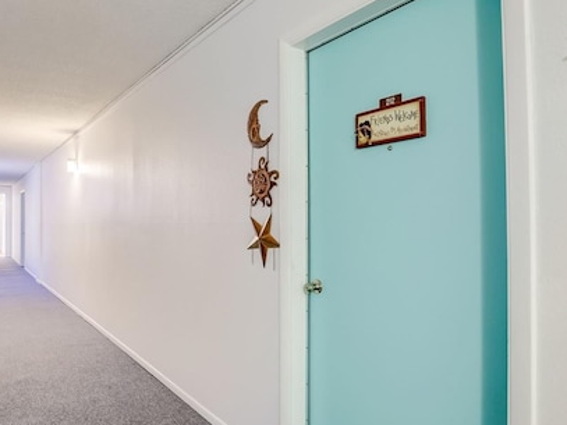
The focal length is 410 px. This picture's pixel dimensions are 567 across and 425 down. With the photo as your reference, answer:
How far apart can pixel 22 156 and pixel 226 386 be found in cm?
656

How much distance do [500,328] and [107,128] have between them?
3.96 metres

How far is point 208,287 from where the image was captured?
2.54 meters

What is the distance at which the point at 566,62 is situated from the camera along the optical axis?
115cm

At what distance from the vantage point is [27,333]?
4.16 meters

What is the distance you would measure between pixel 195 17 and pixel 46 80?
1.68m

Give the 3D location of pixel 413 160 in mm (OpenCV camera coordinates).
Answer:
(462, -191, 1595)

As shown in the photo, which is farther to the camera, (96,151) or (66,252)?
(66,252)

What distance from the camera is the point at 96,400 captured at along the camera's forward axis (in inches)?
106

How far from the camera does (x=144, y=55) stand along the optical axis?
2.88 m

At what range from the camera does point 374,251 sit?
1.73 meters

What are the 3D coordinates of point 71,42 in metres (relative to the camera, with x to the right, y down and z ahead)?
(-1.41, -1.13, 2.59)

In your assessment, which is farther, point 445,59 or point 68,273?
point 68,273

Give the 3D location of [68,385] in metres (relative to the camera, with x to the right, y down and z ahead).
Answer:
(-1.59, 1.28, 2.90)

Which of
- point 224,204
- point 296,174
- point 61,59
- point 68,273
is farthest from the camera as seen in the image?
point 68,273

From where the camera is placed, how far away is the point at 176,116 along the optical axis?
2.90 meters

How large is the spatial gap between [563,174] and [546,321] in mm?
378

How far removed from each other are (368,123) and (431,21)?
41 centimetres

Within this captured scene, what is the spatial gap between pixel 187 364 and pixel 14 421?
3.56ft

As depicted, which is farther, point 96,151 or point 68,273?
point 68,273

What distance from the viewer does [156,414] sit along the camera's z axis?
101 inches

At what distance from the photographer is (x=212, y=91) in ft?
8.22

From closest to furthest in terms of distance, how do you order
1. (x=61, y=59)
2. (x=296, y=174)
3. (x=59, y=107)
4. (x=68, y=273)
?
(x=296, y=174) → (x=61, y=59) → (x=59, y=107) → (x=68, y=273)
